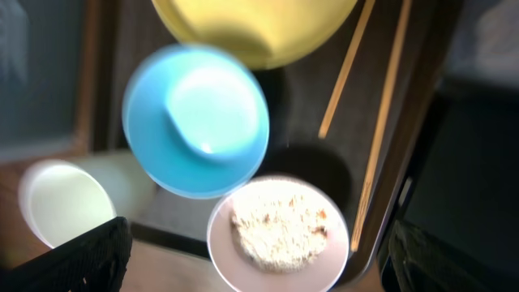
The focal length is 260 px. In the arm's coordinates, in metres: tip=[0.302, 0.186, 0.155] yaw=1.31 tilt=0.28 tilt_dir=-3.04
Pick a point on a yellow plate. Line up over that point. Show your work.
Yellow plate: at (271, 32)
Spot straight below the gripper: (275, 153)
Gap right in the picture ≈ -0.004 m
Gap up in the picture ≈ 0.110 m
Picture right, in the arm's axes = (cos(yaw), sin(yaw)) = (cos(1.31), sin(1.31)) = (0.258, 0.966)
Picture up, in the arm's axes = (-sin(yaw), cos(yaw)) = (-0.966, 0.258)
Move = gap right × picture right + gap up × picture up = -0.004 × (0.258, 0.966) + 0.110 × (-0.966, 0.258) = (-0.107, 0.025) m
Goal = tip + move = (0.302, 0.186) + (-0.107, 0.025) = (0.195, 0.211) m
Distance to move = √((-0.107)² + 0.025²) = 0.110 m
Already lined up (within 0.02 m)? 0.110 ≥ 0.02, so no
